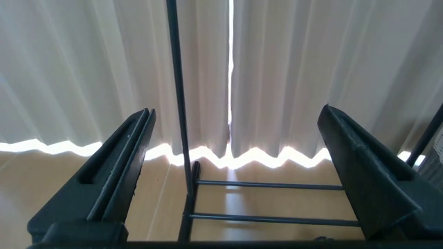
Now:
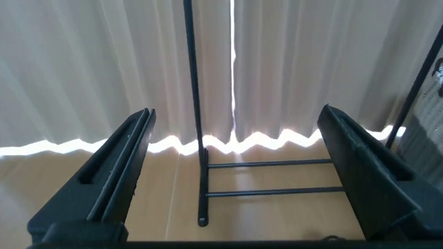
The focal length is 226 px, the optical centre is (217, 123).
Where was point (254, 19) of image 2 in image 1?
[256, 24]
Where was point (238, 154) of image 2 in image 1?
[232, 171]
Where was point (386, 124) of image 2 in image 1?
[401, 150]
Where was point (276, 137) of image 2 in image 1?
[276, 156]
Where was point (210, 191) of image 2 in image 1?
[195, 212]
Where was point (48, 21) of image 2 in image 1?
[34, 16]
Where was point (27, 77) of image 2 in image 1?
[14, 74]
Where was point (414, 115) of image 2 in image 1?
[437, 148]
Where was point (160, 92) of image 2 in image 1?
[152, 98]
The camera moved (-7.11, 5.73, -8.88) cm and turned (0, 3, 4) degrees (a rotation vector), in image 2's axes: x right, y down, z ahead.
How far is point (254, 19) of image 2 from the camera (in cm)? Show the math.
Same point in image 1: (256, 24)
Lens distortion: small
With the camera's turn undone = (256, 24) rotated by (0, -3, -4) degrees = (237, 23)
Disparity in x = 237 - 254 = -17 px
Pixels from centre = 237 - 217 = 20 px
Depth = (focal length * move right - pixels from centre * move ahead) / disparity = (226 * (-7.11) - 20 * (-8.88)) / (-17) = (-1606.86 - (-177.6)) / (-17) = -1429.26 / (-17) = 84.1 cm
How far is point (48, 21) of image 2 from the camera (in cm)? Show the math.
Same point in image 1: (34, 16)
Lens distortion: small
With the camera's turn undone = (34, 16) rotated by (0, -3, -4) degrees = (6, 25)
Disparity in x = 6 - 48 = -42 px
Pixels from centre = 6 - 217 = -211 px
Depth = (focal length * move right - pixels from centre * move ahead) / disparity = (226 * (-7.11) - (-211) * (-8.88)) / (-42) = (-1606.86 - 1873.68) / (-42) = -3480.54 / (-42) = 82.9 cm
